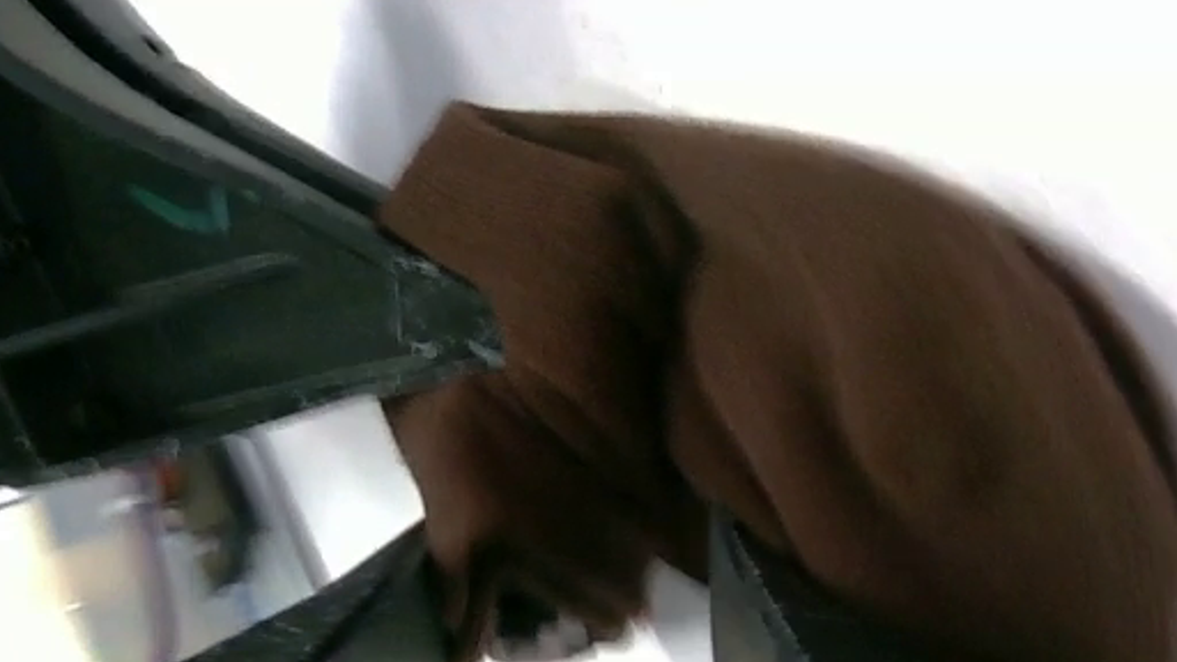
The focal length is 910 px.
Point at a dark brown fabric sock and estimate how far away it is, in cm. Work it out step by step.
Position in the image: (778, 327)
Opposite edges: (453, 383), (1171, 434)
Size in the image = √((1171 - 453)² + (434 - 383)²) = 720 px
Physical size ≈ 9.9 cm
Depth = focal length · physical size / size in the image = 910 · 9.9 / 720 = 12.5 cm
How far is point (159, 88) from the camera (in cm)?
15.2
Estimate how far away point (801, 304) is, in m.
0.113
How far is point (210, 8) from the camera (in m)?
0.273
